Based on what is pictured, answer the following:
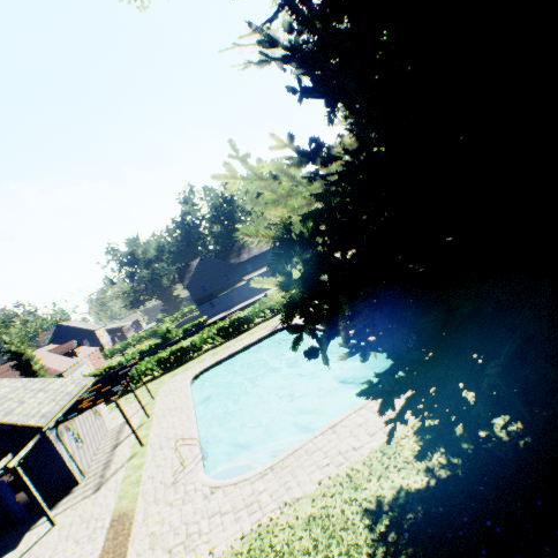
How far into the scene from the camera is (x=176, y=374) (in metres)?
34.0

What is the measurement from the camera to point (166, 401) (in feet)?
85.4

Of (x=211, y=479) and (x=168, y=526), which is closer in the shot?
(x=168, y=526)

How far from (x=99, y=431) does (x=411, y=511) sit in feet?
74.6

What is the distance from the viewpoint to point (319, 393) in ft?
69.8

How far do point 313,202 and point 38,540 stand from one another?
673 inches

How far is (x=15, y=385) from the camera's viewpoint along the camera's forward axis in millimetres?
22972

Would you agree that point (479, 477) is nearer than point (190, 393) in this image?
Yes

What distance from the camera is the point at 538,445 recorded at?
10.9 ft

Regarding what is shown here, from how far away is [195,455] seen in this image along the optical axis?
1524cm

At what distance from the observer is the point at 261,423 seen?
21.2 metres

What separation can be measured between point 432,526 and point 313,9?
8945 millimetres

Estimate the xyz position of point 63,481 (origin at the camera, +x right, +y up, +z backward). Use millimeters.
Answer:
(-10435, -9995, -18233)

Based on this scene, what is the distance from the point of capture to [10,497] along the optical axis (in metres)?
17.3

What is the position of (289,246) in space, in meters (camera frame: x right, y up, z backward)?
(0.17, 0.41, -5.04)

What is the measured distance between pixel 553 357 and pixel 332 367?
2121 centimetres

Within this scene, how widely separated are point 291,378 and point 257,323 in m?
13.8

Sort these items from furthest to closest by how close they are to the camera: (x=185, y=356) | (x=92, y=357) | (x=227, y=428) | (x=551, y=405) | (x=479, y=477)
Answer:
(x=92, y=357)
(x=185, y=356)
(x=227, y=428)
(x=479, y=477)
(x=551, y=405)

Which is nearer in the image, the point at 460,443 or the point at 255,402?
the point at 460,443

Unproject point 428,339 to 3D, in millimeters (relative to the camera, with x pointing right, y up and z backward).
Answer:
(2989, -1238, -7046)

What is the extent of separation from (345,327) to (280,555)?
6007 mm

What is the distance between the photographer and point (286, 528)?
8.77 meters

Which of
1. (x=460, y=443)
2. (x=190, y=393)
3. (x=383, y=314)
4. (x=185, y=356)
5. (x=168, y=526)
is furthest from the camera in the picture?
(x=185, y=356)
